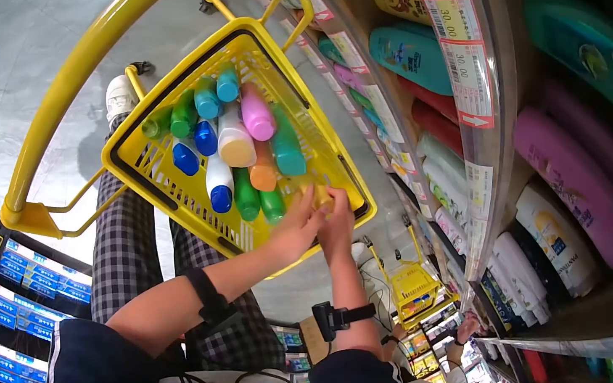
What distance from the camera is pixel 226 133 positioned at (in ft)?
1.13

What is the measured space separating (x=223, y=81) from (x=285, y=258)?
261 mm

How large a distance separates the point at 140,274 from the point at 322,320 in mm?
315

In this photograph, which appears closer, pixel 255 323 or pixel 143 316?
pixel 143 316

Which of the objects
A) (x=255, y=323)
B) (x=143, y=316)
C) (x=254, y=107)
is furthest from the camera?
(x=255, y=323)

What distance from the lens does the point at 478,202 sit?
0.32 meters

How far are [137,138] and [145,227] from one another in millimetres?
171

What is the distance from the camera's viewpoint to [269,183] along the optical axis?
0.39 meters

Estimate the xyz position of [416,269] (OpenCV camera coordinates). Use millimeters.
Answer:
(724, 480, 1517)

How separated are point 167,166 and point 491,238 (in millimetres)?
609

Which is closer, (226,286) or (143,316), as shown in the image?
(143,316)

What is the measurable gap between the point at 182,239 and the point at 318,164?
1.179 ft

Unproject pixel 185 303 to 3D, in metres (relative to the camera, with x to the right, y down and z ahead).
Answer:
(-0.126, 0.116, 0.232)

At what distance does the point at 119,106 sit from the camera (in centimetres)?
56.8

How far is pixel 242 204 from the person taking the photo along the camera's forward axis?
43.1cm

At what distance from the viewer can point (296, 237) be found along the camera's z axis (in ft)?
1.07

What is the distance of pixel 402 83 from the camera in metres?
0.45

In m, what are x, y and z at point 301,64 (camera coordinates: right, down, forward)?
(-0.008, -0.412, 0.768)

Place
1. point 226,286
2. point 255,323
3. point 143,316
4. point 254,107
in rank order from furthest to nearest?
point 255,323, point 254,107, point 226,286, point 143,316

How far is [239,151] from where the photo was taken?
0.35 metres

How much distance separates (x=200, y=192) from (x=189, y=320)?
27.1 cm

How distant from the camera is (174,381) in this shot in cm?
25.2

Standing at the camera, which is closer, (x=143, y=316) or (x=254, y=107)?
(x=143, y=316)
